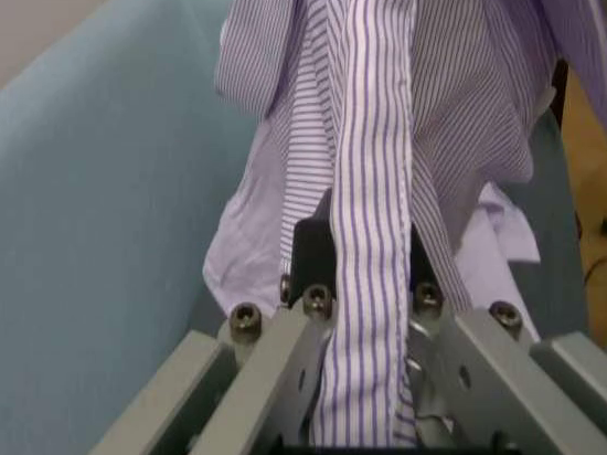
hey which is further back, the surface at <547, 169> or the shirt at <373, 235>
The surface at <547, 169>

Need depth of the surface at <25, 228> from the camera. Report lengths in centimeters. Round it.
About 46cm

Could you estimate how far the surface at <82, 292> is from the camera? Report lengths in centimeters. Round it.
About 52cm

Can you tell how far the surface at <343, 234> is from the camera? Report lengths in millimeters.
About 103mm

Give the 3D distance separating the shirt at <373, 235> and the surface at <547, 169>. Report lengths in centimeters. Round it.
About 57cm

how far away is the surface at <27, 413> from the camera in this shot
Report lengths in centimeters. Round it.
About 46cm

